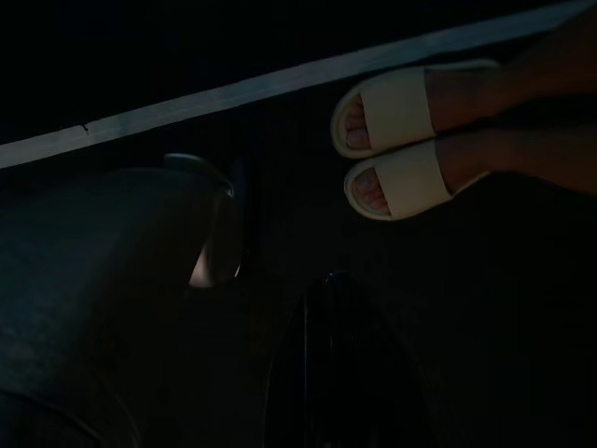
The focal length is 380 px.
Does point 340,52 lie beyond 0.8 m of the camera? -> No.
